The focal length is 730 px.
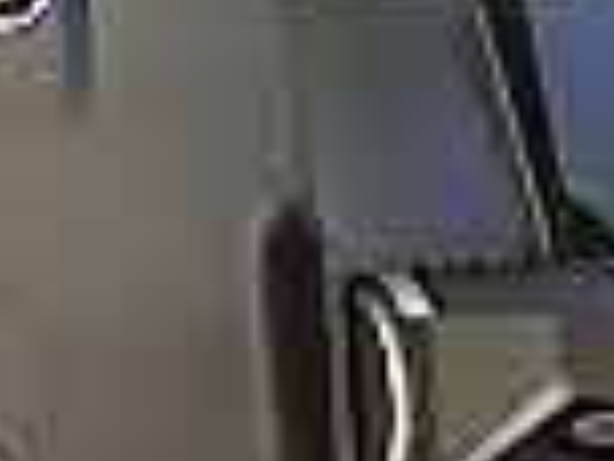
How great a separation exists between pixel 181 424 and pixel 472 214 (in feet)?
0.84

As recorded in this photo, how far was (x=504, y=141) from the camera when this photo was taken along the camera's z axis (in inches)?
22.09

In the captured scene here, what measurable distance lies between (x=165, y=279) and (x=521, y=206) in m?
0.28

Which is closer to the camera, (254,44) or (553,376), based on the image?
(553,376)

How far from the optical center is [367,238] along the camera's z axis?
496mm

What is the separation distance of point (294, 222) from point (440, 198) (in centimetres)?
14.2

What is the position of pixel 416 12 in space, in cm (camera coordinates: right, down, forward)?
(8.8, -17.6, 58.2)

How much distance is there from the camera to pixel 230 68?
0.47 metres

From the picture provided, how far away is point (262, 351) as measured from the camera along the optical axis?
1.377ft

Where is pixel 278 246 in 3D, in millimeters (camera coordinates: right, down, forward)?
(-16, 9, 434)

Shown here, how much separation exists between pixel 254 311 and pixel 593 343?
206 mm

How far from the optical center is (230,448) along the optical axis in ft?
1.33

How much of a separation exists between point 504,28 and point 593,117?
100mm

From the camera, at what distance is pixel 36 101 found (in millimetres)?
432

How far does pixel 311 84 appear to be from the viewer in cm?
52.2

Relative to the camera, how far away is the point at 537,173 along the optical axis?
1.782 feet

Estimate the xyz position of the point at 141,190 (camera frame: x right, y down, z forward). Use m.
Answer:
(-0.096, -0.024, 0.434)

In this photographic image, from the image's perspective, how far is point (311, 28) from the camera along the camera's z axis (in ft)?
1.77

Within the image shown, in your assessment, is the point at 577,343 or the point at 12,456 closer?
the point at 577,343

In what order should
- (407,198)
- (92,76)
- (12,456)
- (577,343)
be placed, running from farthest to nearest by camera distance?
1. (407,198)
2. (92,76)
3. (12,456)
4. (577,343)

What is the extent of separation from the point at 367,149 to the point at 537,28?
0.555ft

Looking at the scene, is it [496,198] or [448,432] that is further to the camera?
[496,198]

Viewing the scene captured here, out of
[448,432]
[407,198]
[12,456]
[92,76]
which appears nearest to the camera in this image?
[448,432]
